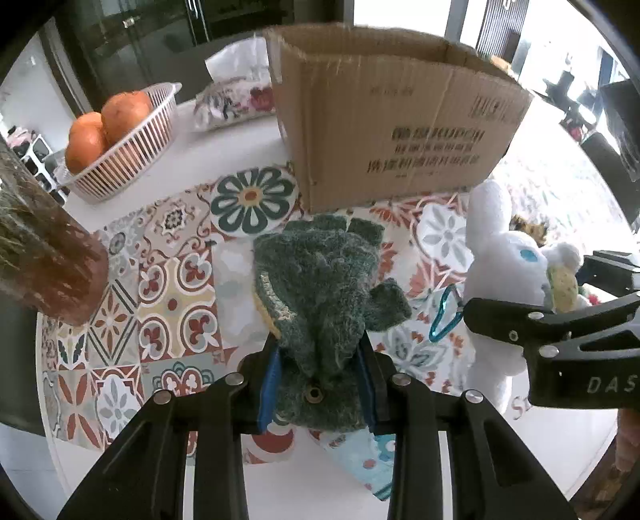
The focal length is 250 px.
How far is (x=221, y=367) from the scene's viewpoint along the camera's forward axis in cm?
17.8

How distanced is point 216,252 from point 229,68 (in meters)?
0.29

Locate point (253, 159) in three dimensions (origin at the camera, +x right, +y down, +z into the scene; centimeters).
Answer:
(-7.7, -13.7, 27.0)

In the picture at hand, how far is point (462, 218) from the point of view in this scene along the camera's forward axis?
0.758 ft

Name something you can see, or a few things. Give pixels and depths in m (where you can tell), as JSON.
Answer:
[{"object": "green knitted glove", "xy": [320, 296], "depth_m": 0.112}, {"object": "patterned mat", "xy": [159, 288], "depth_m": 0.206}, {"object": "blue clip", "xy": [444, 315], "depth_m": 0.190}, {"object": "white plush rabbit", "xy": [504, 272], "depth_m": 0.095}, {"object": "cardboard box", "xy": [395, 132], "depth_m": 0.153}, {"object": "brown vase", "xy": [48, 263]}]

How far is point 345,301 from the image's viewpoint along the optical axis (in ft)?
0.35

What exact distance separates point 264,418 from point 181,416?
0.092 ft

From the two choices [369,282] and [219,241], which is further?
[219,241]

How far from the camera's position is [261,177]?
25.7cm

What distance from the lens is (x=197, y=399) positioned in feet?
0.23

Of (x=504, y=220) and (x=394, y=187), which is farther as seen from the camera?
(x=394, y=187)

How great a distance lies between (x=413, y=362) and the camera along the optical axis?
176 millimetres

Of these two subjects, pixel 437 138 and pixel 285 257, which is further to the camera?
pixel 437 138

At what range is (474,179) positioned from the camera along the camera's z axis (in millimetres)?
230

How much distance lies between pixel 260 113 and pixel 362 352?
343 millimetres

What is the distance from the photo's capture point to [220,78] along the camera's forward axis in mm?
263

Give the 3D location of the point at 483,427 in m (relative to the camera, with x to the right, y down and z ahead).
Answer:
(0.048, 0.045, 0.048)

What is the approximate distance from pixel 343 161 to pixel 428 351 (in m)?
0.16
